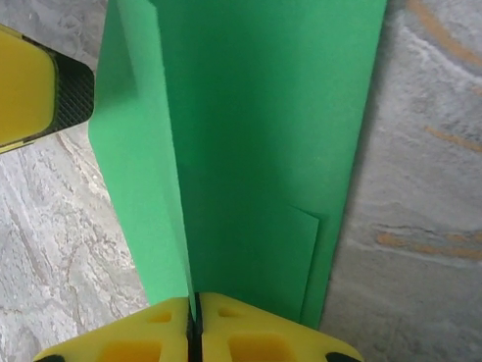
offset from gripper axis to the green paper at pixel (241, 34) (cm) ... 1.1 to the right, then 6.1 up
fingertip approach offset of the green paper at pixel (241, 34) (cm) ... 2.9
